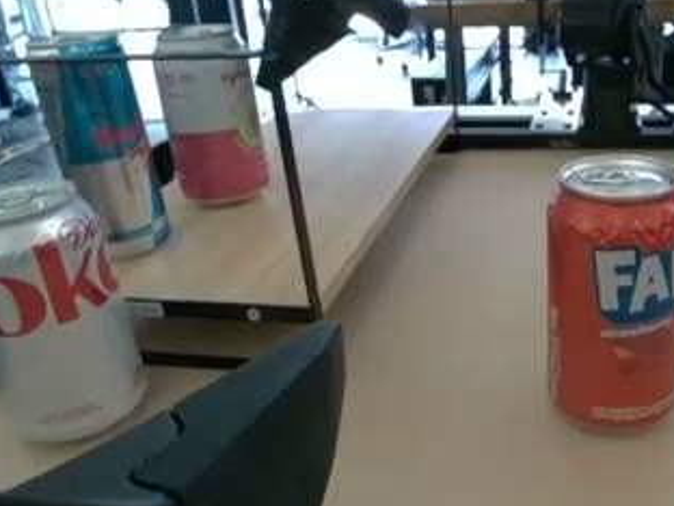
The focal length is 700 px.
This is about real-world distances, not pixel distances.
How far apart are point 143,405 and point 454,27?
1714 mm

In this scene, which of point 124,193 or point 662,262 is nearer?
point 662,262

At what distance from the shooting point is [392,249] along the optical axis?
0.54m

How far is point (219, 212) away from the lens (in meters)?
0.52

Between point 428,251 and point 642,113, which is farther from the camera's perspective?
point 642,113

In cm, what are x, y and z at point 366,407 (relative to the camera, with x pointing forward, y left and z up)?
(37.5, -1.7, -8.1)

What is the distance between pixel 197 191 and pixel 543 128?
383mm

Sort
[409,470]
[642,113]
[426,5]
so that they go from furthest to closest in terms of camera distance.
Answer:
[426,5] → [642,113] → [409,470]

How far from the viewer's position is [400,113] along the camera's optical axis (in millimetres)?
729

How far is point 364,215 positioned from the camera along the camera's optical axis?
1.591 feet

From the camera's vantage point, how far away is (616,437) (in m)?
0.32

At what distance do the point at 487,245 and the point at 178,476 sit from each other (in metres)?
0.48

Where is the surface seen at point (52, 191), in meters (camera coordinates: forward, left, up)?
(0.364, 0.133, 0.030)

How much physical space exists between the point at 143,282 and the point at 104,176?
6.8 centimetres

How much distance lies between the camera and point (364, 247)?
448 mm

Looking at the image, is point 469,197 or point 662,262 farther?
point 469,197

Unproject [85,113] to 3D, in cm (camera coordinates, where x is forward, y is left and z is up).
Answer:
(42.5, 13.9, 7.9)

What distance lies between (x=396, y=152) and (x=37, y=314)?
0.34 m

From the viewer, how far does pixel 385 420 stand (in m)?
0.36

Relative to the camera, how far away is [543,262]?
48.6 centimetres

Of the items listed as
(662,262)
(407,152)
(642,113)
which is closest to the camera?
(662,262)

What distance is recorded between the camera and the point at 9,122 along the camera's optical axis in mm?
4156

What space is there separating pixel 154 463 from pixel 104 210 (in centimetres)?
40.3
